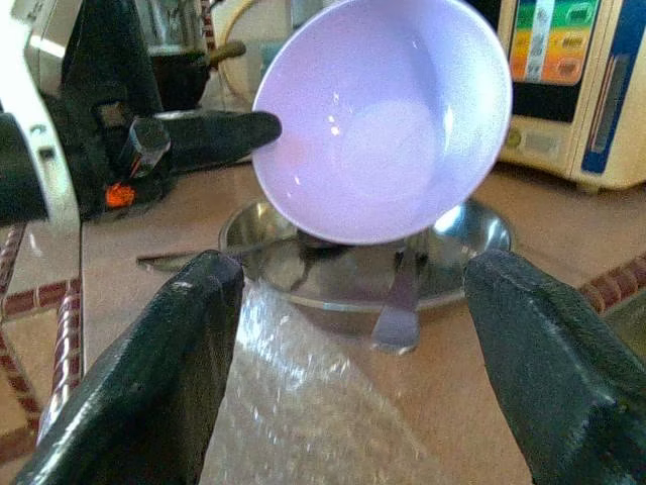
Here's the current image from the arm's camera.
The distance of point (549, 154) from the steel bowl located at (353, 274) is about 228 mm.
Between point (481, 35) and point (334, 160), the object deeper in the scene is point (334, 160).
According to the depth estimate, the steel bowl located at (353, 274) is 273 mm from the camera.
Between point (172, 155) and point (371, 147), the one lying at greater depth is point (371, 147).
